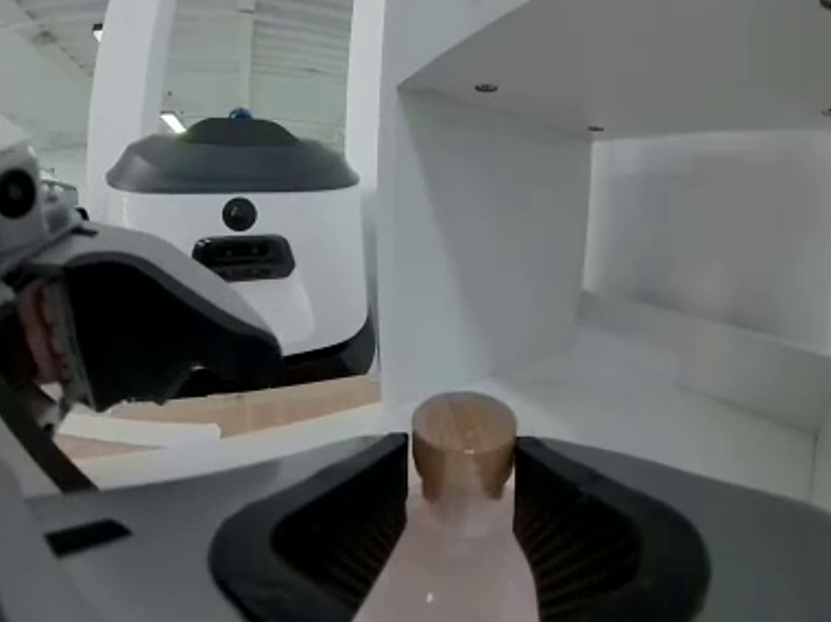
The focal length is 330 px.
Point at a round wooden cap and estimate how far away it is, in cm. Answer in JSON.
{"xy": [465, 448], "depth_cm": 8.6}
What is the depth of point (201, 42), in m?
2.01
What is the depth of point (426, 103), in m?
0.21
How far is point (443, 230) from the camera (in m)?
0.24
